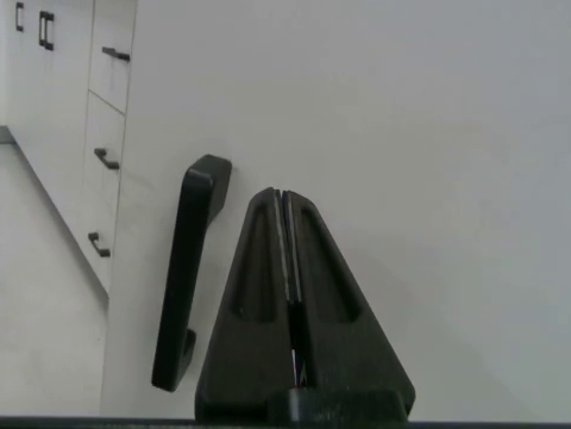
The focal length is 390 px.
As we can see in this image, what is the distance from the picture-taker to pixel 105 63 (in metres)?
0.82

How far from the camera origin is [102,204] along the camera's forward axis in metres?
0.88

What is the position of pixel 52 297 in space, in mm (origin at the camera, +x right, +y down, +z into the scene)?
(-654, 234, 1045)

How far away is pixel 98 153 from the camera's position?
0.86 metres

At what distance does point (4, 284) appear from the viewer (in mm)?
1043

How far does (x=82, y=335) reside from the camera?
37.42 inches

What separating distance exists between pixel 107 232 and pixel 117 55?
0.39m

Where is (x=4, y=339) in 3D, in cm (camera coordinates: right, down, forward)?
(-67.0, 29.7, 87.2)

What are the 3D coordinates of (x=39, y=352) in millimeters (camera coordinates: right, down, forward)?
(-577, 324, 869)

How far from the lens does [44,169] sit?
1315 mm

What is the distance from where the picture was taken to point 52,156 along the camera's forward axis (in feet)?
4.00

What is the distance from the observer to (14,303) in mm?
987

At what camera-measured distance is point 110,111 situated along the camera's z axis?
0.81 metres
